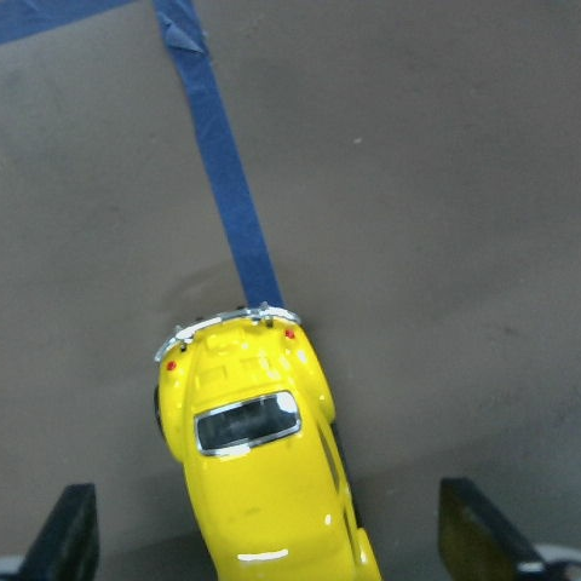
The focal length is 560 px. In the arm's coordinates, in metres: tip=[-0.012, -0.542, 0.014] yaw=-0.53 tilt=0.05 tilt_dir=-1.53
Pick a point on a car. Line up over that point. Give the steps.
Car: at (256, 472)
Where the gripper would land: (264, 493)
Offset right in the picture ~ -0.003 m
Offset up in the picture ~ 0.018 m
Picture right, in the arm's axes = (cos(yaw), sin(yaw)) = (cos(-0.53), sin(-0.53)) = (0.863, -0.506)
Picture up, in the arm's axes = (-sin(yaw), cos(yaw)) = (0.506, 0.863)
Move = offset right * picture right + offset up * picture up = -0.003 * (0.863, -0.506) + 0.018 * (0.506, 0.863) = (0.007, 0.017) m
Goal = tip + move = (-0.012, -0.542) + (0.007, 0.017) = (-0.005, -0.525) m
Distance to move = sqrt(0.007**2 + 0.017**2) = 0.018 m
Lined up to begin with (within 0.02 m)? 0.018 < 0.02, so yes
